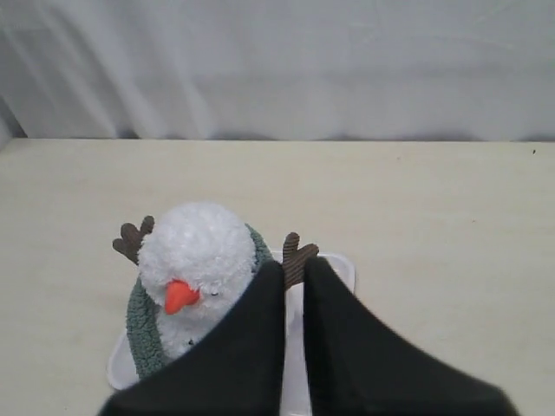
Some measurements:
Question: From this vantage point, how far off is the spot at pixel <512, 361>?
Answer: about 424 mm

Question: Give the depth of the spot at pixel <545, 226> relative to the camera.
Answer: about 528 mm

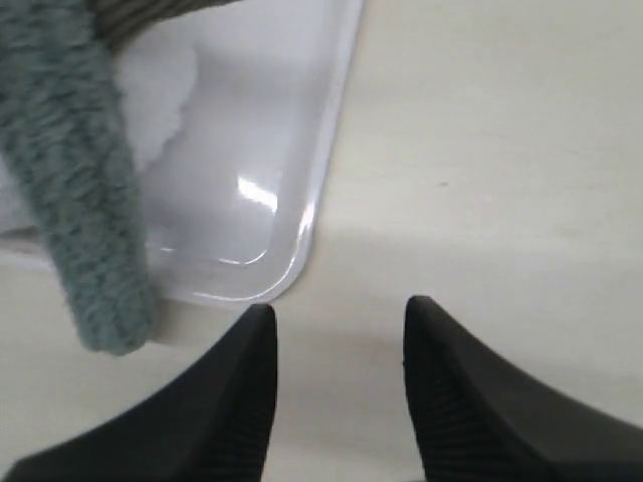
Question: From this vantage point, how far off is the spot at pixel <377, 445>?
Answer: about 225 mm

Question: Give the depth of the spot at pixel <63, 307> relative to the camera.
Answer: about 233 mm

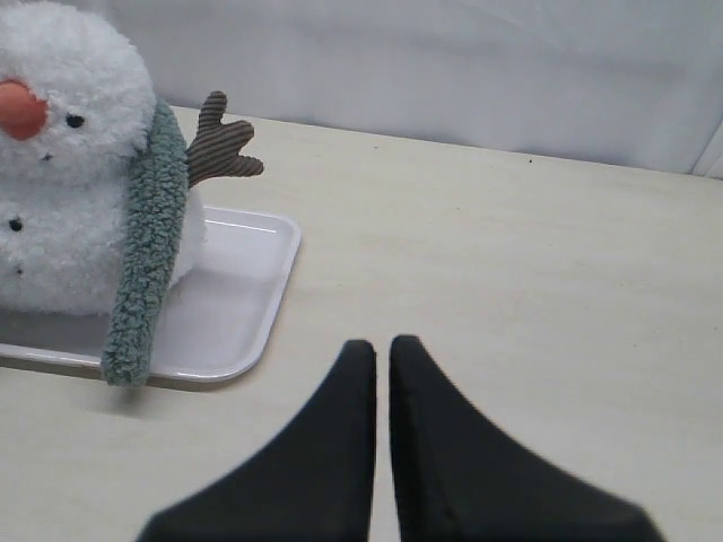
Question: From this vantage point, how far off is the spot at pixel <653, 280>?
Answer: about 491 mm

Question: Give the depth of the spot at pixel <298, 62> relative to the camera.
Answer: about 666 mm

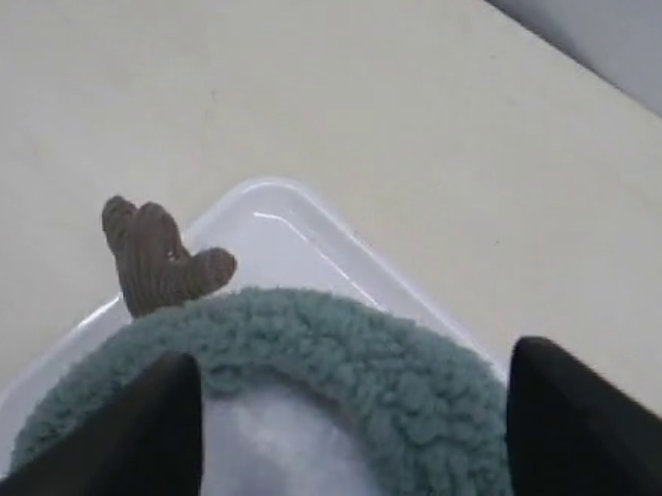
Question: From this vantage point, how far off is the spot at pixel <19, 276>?
Answer: about 369 mm

Question: Give the depth of the spot at pixel <621, 206> relative to the camera.
Answer: about 400 mm

